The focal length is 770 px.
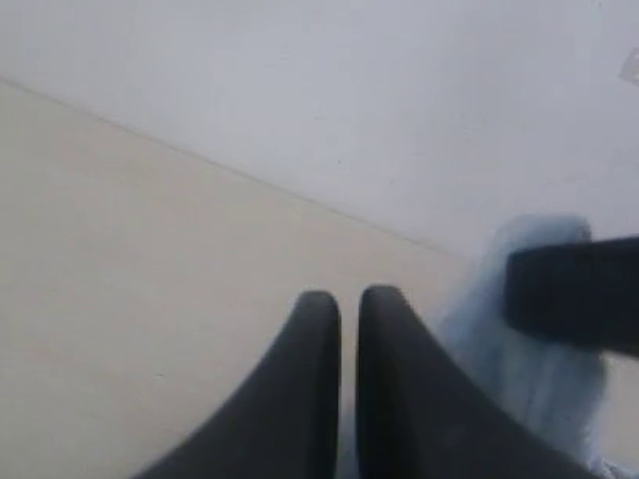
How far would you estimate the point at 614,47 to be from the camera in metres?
0.642

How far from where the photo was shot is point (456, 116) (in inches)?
26.57

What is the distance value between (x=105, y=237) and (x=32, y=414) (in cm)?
17.5

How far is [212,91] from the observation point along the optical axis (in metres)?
0.669

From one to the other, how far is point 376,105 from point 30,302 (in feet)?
1.129

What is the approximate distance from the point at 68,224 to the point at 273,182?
225 millimetres

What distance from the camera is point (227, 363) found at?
0.472 meters

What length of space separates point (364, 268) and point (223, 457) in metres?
0.583

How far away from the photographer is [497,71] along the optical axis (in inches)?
25.77

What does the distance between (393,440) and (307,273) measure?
1.730ft

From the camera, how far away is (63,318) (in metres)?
0.448

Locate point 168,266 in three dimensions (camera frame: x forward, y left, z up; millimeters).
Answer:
(536, 103, -18)

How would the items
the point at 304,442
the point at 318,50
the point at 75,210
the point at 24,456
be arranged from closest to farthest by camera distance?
1. the point at 304,442
2. the point at 24,456
3. the point at 75,210
4. the point at 318,50

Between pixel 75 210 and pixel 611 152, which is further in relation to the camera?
pixel 611 152

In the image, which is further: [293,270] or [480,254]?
[480,254]

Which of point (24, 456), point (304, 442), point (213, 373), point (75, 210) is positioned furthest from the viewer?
point (75, 210)

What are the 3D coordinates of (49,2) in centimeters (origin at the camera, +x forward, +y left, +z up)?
(63.3, 22.2, 19.6)

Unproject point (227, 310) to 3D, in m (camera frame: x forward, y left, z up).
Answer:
(0.519, 0.060, -0.047)

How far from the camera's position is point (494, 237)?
73.2 cm

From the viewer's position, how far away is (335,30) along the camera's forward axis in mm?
639

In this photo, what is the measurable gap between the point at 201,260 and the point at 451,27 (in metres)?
0.287

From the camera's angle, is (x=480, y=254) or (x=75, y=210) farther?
(x=480, y=254)

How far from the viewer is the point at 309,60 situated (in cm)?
65.2
